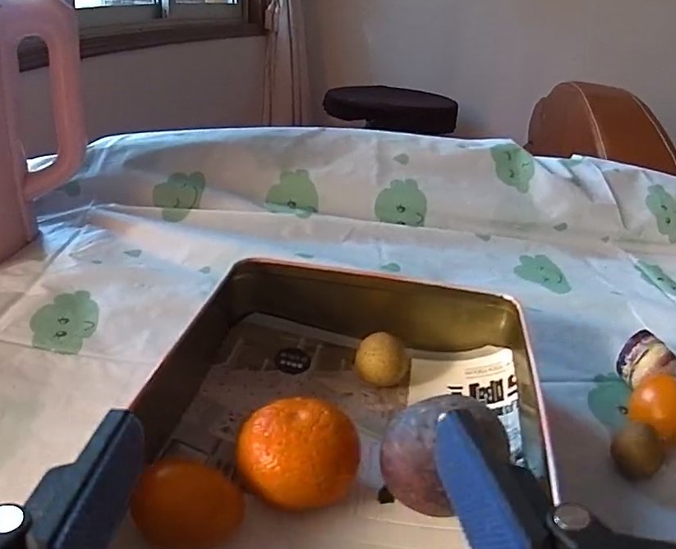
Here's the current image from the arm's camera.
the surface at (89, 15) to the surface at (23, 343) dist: 1.387 m
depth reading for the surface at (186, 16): 1.705 m
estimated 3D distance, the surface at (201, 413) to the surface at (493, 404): 0.137 m
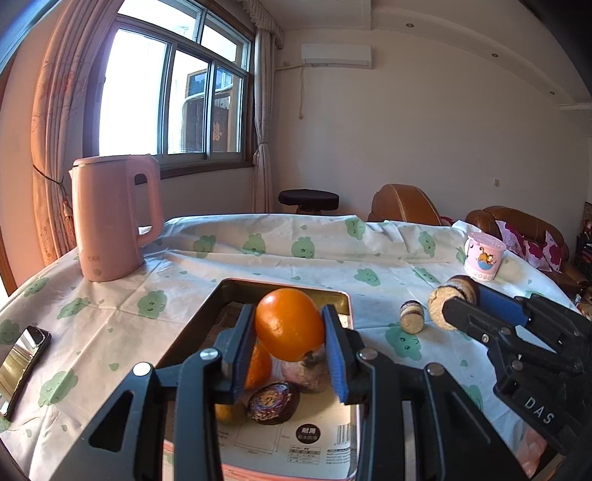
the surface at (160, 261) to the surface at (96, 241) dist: 0.133 m
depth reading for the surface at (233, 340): 0.083 m
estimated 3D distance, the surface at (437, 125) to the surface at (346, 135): 1.074 m
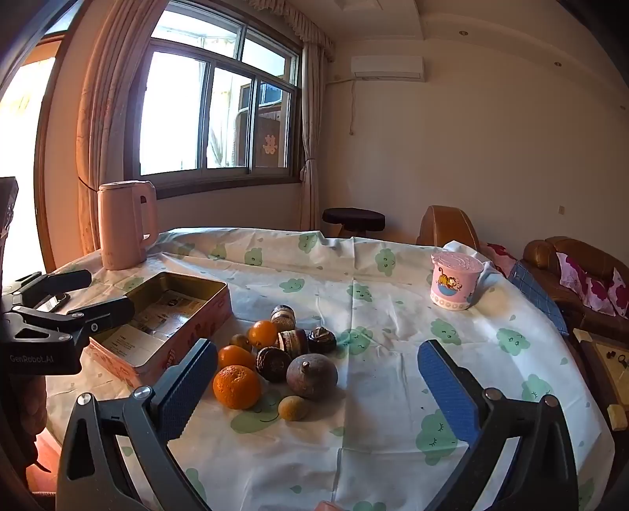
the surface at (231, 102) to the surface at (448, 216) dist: 1.801 m
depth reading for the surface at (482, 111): 1.581 m
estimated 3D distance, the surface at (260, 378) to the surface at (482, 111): 2.767 m
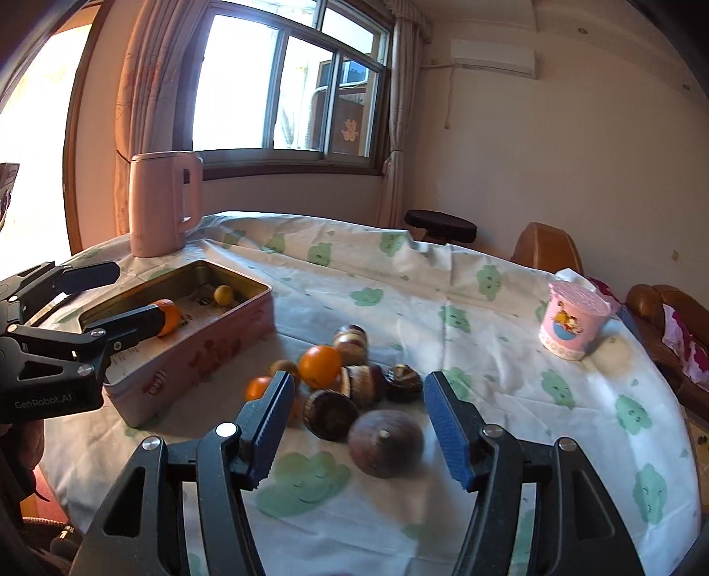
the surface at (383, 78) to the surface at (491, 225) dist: 1.638 m
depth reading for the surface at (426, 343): 0.290 m
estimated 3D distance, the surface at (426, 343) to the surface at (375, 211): 2.237 m
